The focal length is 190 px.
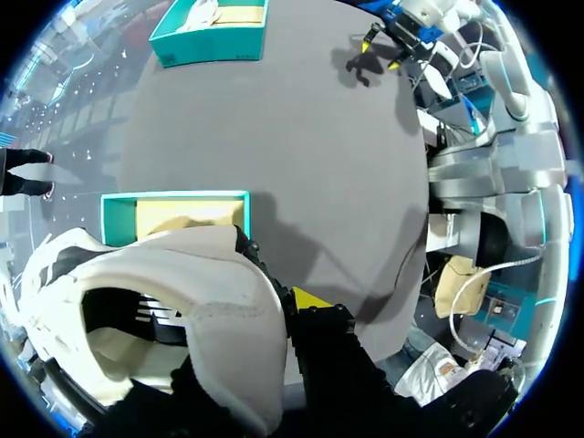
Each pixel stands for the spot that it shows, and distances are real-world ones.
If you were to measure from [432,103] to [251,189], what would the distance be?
249.9cm

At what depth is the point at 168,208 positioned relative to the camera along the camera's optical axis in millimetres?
394

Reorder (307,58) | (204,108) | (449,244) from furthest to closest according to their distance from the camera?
1. (449,244)
2. (307,58)
3. (204,108)

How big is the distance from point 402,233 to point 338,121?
393 millimetres

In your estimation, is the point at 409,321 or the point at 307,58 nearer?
the point at 307,58

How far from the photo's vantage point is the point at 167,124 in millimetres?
382

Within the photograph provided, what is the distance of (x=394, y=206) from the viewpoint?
523 millimetres

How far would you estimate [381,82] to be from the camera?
0.501 metres

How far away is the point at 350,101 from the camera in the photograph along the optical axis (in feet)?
1.572

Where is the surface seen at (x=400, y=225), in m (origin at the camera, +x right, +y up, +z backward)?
(0.359, -0.023, -0.531)

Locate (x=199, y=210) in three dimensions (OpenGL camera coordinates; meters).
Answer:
(-0.197, 0.019, -0.412)

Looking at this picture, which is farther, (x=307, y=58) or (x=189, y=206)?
(x=307, y=58)

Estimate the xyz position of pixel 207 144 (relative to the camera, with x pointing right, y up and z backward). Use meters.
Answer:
(-0.186, 0.176, -0.410)

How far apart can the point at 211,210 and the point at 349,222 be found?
0.346 m

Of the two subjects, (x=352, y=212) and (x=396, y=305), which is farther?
(x=396, y=305)

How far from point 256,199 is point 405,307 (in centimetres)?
64.9

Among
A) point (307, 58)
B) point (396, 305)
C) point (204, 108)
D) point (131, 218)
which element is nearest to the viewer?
point (131, 218)

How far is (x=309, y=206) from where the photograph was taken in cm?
46.9

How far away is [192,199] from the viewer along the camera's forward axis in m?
0.364

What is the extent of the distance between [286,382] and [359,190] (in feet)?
2.221

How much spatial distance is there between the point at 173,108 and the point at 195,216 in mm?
298

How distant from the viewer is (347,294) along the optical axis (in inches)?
19.90

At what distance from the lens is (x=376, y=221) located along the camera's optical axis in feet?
1.677
